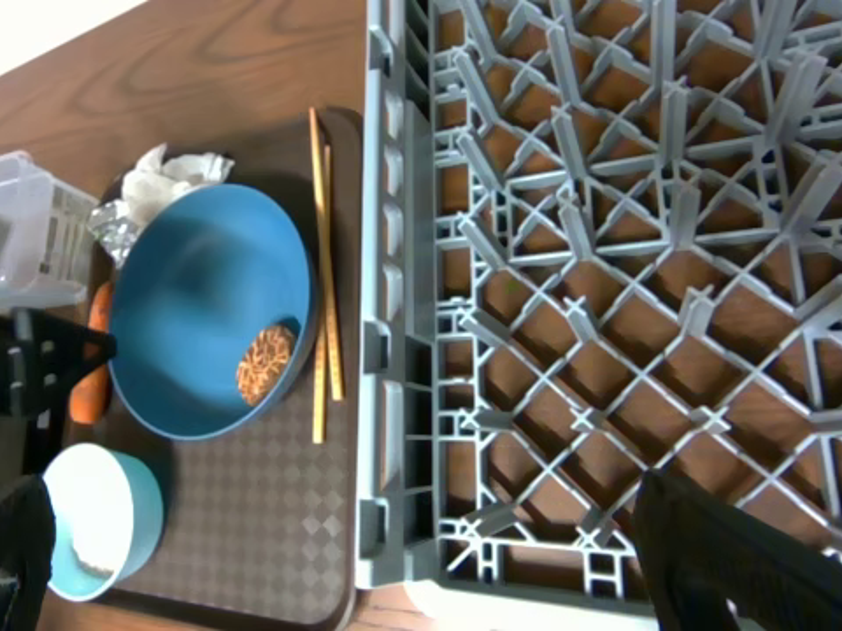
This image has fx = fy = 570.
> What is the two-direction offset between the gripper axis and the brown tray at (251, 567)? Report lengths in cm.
7.5 cm to the left; 28.0 cm down
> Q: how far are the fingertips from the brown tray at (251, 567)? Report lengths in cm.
37.4 cm
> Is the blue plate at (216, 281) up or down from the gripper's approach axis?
down
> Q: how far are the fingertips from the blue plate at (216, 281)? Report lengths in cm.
42.4 cm
